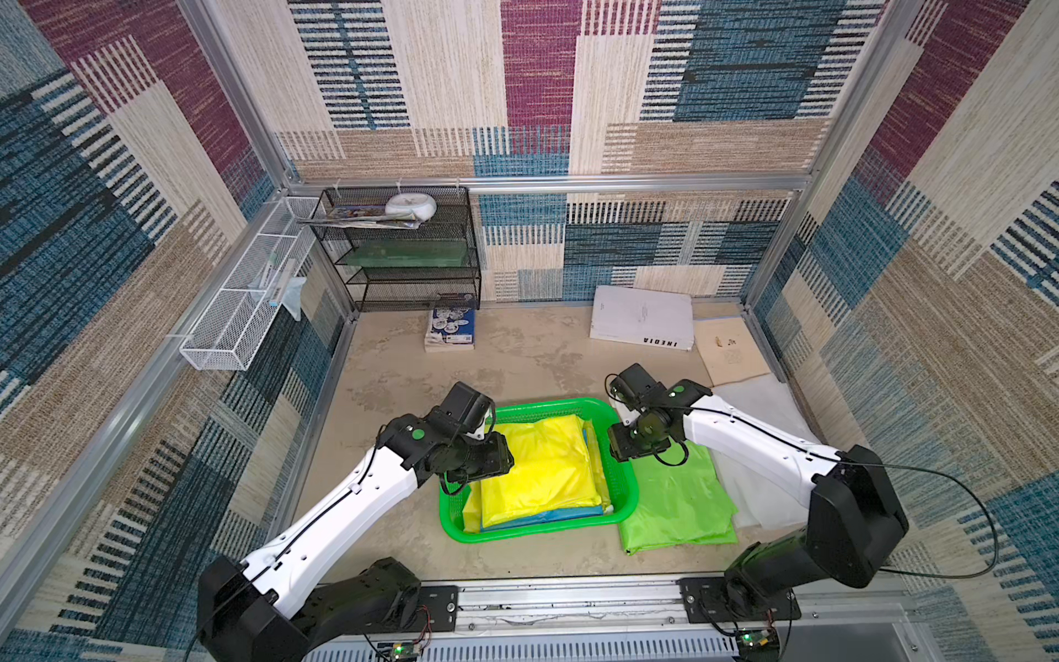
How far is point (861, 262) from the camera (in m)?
0.843
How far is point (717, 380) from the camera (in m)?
1.047
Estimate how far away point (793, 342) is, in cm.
107.3
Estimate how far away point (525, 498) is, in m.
0.800
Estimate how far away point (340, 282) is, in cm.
100.7
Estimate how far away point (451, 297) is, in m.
1.199
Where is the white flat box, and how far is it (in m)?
(667, 320), 1.134 m
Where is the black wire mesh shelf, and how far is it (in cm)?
(411, 245), 108.5 cm
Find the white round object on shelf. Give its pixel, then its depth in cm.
(423, 206), 90.2 cm
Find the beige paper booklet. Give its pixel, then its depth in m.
(729, 351), 1.112 m
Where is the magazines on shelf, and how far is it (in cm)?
(369, 215), 94.7 cm
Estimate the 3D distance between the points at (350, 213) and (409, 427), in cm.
62.6
